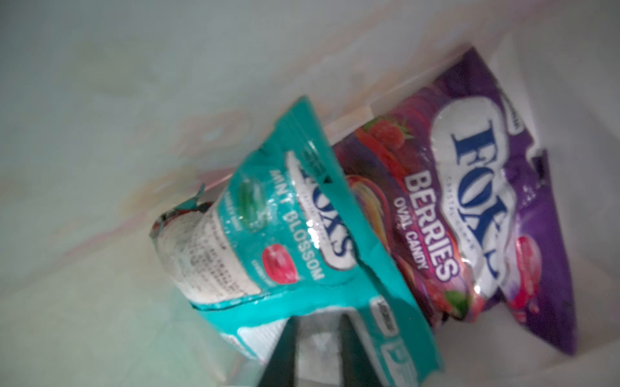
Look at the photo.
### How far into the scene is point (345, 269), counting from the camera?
8.4 cm

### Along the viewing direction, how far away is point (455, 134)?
9.0 cm

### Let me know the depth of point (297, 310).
9.3 cm

